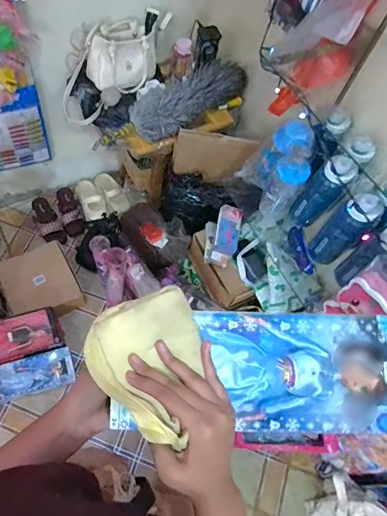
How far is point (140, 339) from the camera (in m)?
0.336
